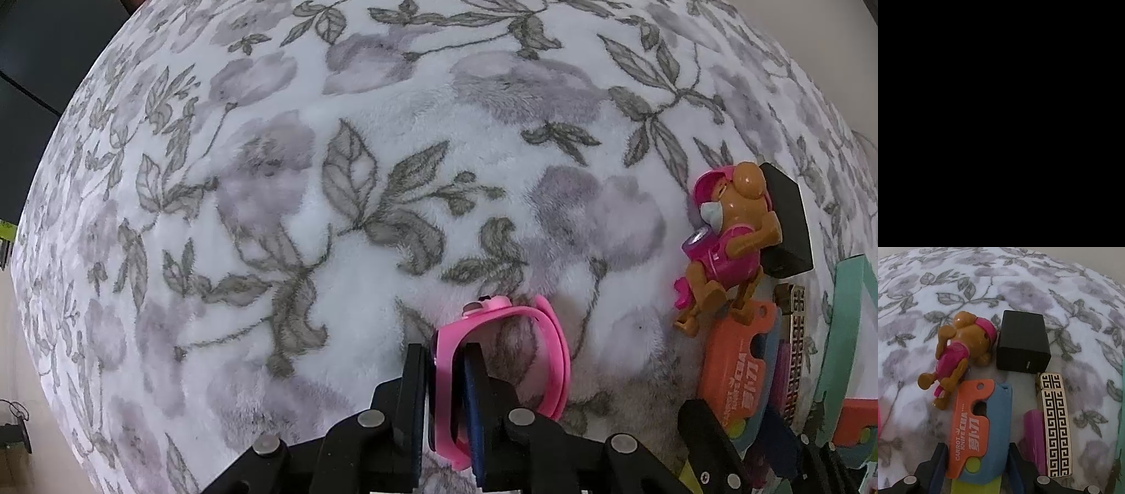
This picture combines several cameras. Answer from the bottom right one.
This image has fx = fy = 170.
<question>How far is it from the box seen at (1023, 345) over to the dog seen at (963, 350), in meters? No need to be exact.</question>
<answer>Roughly 0.05 meters in a straight line.</answer>
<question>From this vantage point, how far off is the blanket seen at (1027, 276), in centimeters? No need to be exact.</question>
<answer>24 centimeters from the camera.</answer>
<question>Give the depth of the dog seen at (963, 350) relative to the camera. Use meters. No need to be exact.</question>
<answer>Its depth is about 0.12 meters.</answer>
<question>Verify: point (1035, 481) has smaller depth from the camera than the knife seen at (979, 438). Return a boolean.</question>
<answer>true</answer>
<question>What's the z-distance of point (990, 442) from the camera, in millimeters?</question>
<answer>It's about 98 millimeters away.</answer>
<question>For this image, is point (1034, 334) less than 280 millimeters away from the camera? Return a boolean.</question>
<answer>true</answer>
